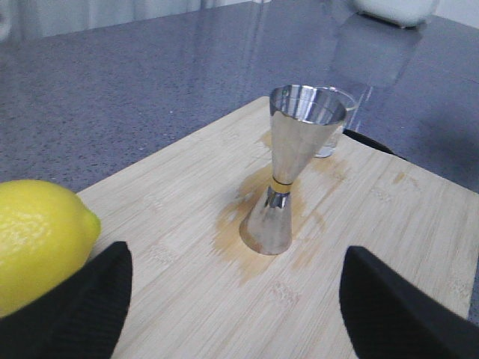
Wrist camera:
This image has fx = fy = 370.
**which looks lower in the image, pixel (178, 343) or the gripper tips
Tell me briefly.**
In the image, pixel (178, 343) appears lower than the gripper tips.

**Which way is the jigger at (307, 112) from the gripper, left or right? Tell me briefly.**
It's right for the jigger.

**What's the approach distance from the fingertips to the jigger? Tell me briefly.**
Still 5.2 inches.

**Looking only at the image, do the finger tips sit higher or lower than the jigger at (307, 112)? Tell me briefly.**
In the image, the finger tips appear lower than the jigger at (307, 112).

